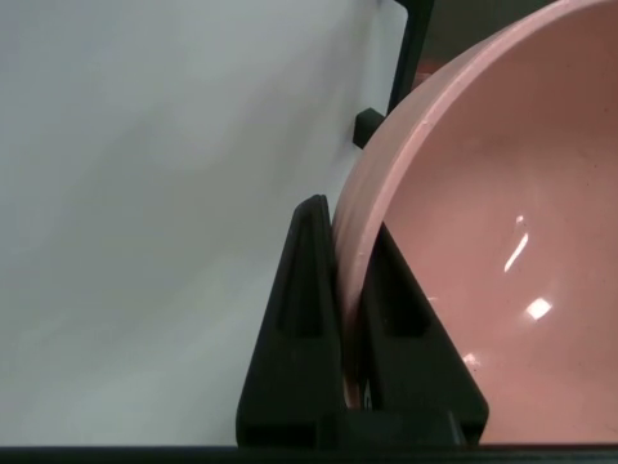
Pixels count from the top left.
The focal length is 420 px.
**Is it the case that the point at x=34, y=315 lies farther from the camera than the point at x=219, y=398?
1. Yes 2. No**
2. No

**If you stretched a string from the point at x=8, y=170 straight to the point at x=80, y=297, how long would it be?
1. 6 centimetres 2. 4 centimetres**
1. 6 centimetres

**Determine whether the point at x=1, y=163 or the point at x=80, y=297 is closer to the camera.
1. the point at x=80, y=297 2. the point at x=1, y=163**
2. the point at x=1, y=163

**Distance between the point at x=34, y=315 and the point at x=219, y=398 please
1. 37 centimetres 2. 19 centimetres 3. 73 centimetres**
2. 19 centimetres

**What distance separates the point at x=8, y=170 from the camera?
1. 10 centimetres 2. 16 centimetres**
1. 10 centimetres

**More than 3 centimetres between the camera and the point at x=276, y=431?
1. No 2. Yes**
2. Yes

